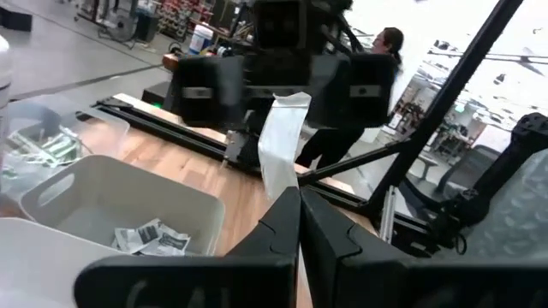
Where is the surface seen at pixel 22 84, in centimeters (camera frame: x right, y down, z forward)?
(-207.6, -59.2, 225.1)

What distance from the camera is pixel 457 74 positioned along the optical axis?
58.2cm

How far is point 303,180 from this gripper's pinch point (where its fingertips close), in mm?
611

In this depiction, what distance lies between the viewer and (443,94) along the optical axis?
604mm

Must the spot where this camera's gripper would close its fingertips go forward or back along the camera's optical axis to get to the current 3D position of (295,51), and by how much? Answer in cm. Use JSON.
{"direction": "forward", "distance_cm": 12.8}

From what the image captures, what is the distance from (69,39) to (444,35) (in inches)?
204.42

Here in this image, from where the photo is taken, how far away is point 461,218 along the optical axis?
0.74 metres

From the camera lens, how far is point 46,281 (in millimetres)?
257

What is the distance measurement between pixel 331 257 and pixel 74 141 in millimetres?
485

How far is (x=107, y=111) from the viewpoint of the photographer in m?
0.63

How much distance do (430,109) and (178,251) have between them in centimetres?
59.4

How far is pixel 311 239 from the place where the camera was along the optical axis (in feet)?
0.27

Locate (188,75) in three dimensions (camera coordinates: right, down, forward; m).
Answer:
(-0.072, -0.067, 0.229)

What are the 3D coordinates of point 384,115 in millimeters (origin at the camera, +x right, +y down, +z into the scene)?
(90, -33, 227)

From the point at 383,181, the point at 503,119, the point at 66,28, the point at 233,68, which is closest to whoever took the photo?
the point at 233,68

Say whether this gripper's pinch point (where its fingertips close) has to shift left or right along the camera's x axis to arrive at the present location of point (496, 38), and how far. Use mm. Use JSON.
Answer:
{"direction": "right", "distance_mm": 428}

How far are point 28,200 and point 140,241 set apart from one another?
127 mm

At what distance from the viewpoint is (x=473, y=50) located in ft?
1.83

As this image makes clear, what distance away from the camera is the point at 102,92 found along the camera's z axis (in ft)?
8.95

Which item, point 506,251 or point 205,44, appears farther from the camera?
point 506,251

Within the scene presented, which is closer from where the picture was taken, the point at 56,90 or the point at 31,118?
the point at 31,118

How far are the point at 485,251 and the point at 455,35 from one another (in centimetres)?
315.0

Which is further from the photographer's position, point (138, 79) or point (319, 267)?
point (138, 79)

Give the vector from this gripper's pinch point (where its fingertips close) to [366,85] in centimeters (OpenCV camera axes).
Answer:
(6.3, -7.6, 11.1)

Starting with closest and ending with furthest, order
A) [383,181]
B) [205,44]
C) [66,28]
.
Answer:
1. [383,181]
2. [205,44]
3. [66,28]

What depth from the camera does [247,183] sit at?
2.109 ft

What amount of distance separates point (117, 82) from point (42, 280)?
339.4 centimetres
